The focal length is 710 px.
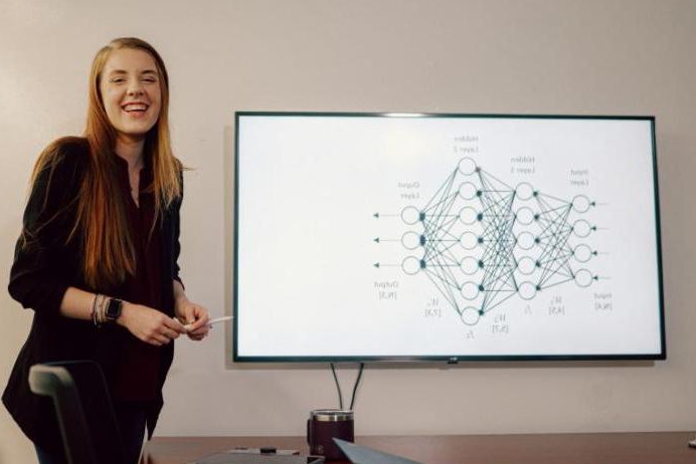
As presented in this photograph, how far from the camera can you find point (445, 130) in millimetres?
2274

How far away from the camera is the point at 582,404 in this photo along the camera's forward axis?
2.36m

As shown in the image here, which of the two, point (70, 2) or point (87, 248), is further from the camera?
point (70, 2)

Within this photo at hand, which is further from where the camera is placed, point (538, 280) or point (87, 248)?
point (538, 280)

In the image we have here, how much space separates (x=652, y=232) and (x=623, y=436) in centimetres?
66

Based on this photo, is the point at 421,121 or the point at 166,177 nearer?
the point at 166,177

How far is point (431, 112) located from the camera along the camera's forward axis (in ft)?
7.48

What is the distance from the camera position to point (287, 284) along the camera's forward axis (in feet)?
7.06

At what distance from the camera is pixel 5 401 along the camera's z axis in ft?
5.24

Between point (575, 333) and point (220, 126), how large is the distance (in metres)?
1.29

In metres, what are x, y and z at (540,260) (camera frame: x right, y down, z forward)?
(0.60, 0.09, 2.30)

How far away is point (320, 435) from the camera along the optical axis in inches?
63.4

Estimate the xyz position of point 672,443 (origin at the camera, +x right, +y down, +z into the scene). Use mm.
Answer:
(858, 562, 1987)

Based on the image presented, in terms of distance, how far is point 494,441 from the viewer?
1.94 metres

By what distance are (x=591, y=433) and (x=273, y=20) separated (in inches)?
64.6

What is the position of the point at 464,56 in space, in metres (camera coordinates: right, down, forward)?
(0.38, -0.58, 2.39)

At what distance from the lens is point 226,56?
2.26 meters

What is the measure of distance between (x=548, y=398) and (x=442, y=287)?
0.51 m

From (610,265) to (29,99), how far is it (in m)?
1.91

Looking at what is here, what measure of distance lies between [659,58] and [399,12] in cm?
91

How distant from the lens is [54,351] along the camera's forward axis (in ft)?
5.27
